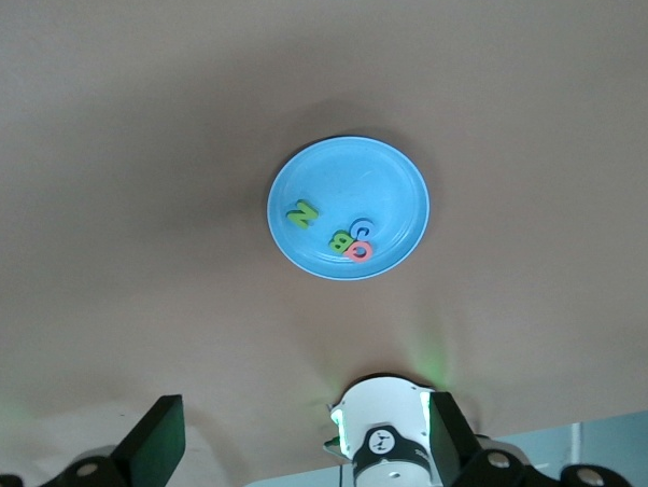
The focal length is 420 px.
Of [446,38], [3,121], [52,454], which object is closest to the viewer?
[446,38]

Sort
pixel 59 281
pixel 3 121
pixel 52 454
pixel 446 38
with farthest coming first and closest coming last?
pixel 52 454 > pixel 59 281 > pixel 3 121 > pixel 446 38

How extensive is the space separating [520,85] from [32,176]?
1.914 ft

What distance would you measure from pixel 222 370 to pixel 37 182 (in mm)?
383

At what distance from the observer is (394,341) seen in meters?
0.659

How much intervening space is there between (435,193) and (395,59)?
0.168 m

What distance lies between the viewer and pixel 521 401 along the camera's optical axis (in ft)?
2.433

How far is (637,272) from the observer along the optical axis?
1.931 feet

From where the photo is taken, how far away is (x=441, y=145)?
0.492 meters

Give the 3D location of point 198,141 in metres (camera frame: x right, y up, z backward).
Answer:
(-0.146, 0.119, -0.491)

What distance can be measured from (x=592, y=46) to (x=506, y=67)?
0.295 ft

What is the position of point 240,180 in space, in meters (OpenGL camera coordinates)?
(-0.102, 0.077, -0.516)

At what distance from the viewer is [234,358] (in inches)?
26.73

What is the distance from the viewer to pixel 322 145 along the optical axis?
1.594 feet

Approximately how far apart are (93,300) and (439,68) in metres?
0.564

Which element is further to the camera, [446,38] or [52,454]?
[52,454]

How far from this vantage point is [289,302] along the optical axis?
0.617 metres

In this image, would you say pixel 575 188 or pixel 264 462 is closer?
pixel 575 188

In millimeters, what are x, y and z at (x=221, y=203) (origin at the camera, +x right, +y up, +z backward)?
(-130, 51, -532)

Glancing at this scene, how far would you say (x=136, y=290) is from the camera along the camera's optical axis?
1.987ft

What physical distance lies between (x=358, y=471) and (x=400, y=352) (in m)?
0.187

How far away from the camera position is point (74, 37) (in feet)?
1.421

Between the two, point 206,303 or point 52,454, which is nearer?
point 206,303
